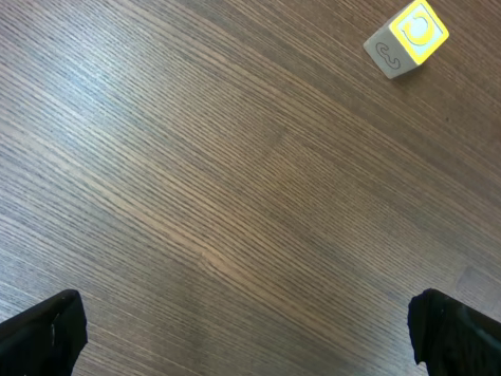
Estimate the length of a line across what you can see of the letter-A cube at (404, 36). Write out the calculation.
Physical span ~ 3.1 cm
Edges: (390, 19), (424, 59)
Span in pixels = sqrt((424 - 390)**2 + (59 - 19)**2) = 52 px
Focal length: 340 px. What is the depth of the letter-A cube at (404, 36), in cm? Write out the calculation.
Distance = focal length * physical span / span in pixels = 340 * 3.1 / 52 = 20.3 cm
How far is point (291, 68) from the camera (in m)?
0.22
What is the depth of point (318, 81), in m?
0.22
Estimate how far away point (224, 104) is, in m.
0.21
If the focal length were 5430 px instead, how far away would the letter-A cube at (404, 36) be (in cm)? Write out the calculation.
Distance = focal length * physical span / span in pixels = 5430 * 3.1 / 52 = 323.7 cm
